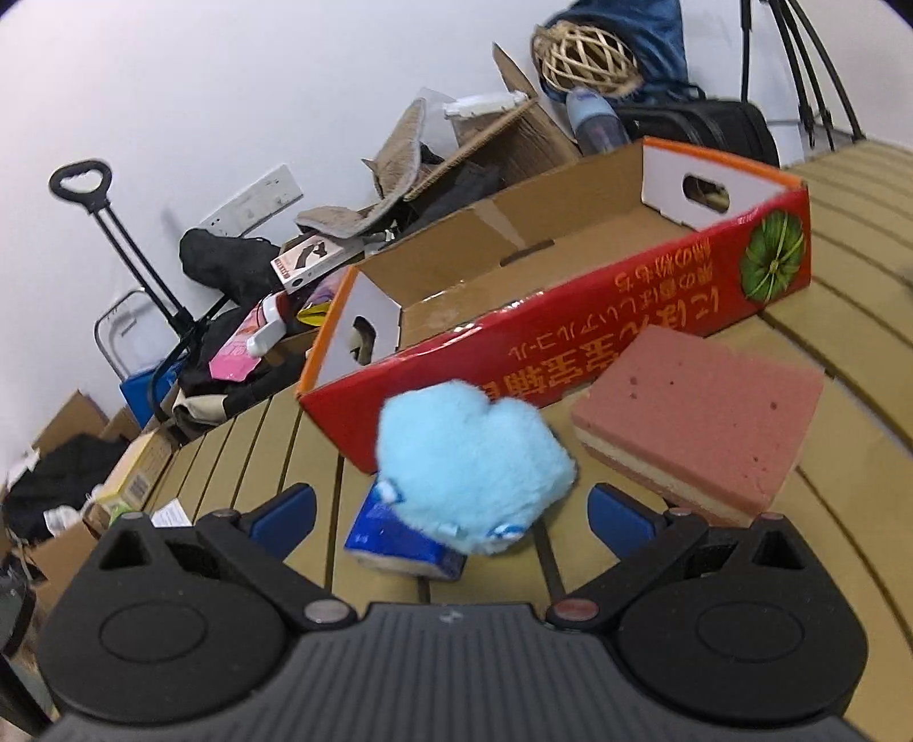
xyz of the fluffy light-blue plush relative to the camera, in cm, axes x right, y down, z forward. (0.8, 2.9, 16.5)
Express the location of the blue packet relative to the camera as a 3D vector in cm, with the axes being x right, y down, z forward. (-2.7, 7.5, 18.1)
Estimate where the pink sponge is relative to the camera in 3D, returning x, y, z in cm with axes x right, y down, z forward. (10.0, 1.4, 15.0)
